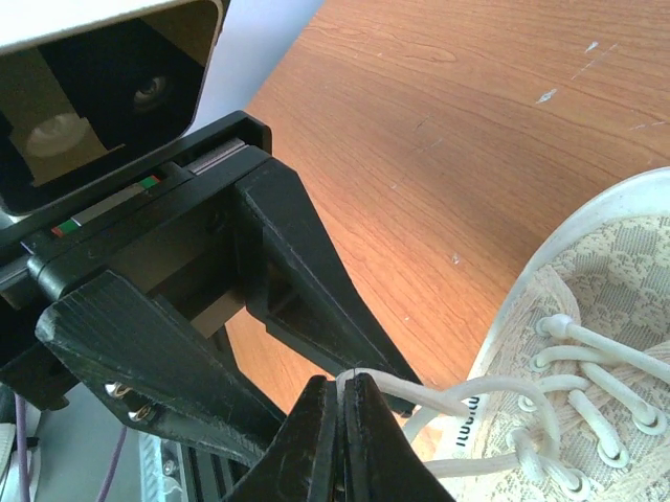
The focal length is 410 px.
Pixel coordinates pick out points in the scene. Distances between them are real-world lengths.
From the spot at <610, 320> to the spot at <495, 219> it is 4.1 inches.
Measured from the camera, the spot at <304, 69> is 21.0 inches away.
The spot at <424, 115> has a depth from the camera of 13.4 inches.
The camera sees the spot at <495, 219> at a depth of 10.1 inches.
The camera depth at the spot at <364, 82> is 16.6 inches.
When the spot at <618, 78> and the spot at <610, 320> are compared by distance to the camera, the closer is the spot at <610, 320>.
